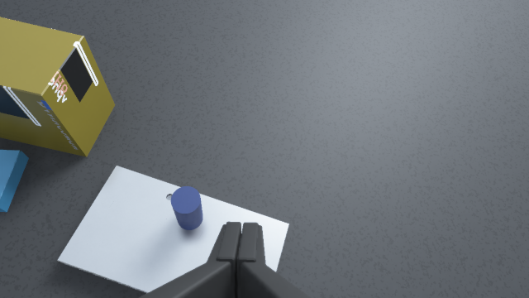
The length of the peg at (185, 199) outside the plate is 4.0 centimetres.
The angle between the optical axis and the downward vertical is 31°.
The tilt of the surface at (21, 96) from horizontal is 90°.
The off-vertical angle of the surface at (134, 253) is 90°.
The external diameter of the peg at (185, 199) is 2.0 centimetres.
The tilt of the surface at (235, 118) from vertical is 90°.
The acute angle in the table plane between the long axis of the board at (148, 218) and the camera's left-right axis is 17°.
